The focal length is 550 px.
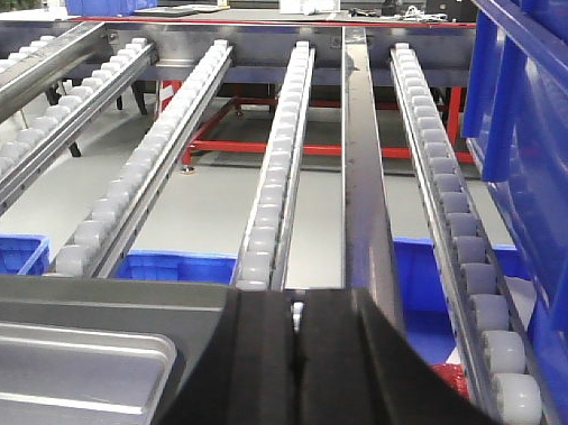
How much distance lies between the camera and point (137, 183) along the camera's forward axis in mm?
584

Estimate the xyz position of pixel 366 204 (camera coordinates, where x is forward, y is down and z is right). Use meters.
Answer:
(0.500, -0.007, 0.074)

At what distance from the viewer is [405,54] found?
3.286 feet

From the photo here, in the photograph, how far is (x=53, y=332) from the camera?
0.352 meters

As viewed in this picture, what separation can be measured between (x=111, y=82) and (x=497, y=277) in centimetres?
66.5

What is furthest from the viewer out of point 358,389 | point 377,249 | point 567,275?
point 377,249

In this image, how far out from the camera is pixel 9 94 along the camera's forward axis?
0.768 m

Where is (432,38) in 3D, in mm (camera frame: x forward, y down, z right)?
(1031, -330, 281)

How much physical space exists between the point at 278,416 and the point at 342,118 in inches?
25.19

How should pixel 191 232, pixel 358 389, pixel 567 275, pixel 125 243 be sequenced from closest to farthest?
pixel 358 389 → pixel 567 275 → pixel 125 243 → pixel 191 232

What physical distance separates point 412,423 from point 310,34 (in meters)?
1.037

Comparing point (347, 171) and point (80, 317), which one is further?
point (347, 171)

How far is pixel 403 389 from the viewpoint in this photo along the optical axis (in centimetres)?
8.1

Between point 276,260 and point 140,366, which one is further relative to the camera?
point 276,260

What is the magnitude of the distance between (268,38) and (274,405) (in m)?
1.031

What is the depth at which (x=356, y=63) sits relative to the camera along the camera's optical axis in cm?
92.6

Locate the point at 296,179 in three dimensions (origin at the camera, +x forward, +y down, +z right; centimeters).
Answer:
(60.7, -3.6, 1.4)

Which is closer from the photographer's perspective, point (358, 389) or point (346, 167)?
point (358, 389)

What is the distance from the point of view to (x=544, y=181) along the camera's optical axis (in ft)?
1.309

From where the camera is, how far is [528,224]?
42.6 cm

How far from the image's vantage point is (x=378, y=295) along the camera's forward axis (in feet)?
1.262

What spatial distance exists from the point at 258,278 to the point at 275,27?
72.1 cm

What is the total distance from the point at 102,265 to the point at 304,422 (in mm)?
439
